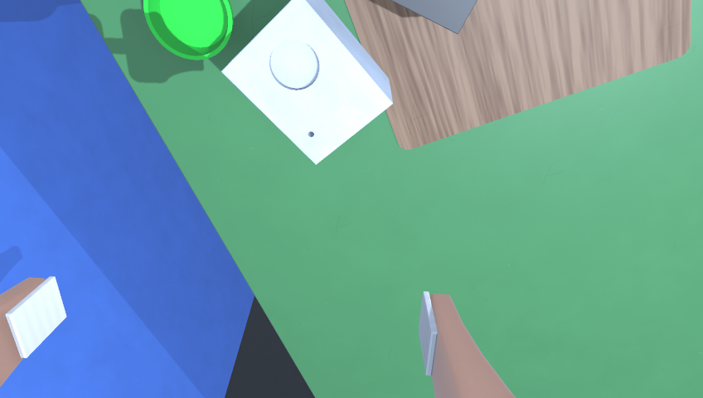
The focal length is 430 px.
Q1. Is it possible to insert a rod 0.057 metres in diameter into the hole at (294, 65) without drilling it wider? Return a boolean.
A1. false

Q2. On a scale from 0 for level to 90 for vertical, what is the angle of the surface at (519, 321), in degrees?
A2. 0

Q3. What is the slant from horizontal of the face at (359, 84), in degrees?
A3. 0

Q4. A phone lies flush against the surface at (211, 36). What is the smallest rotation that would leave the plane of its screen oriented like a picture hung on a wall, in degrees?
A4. 90

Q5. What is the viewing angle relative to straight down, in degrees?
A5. 32

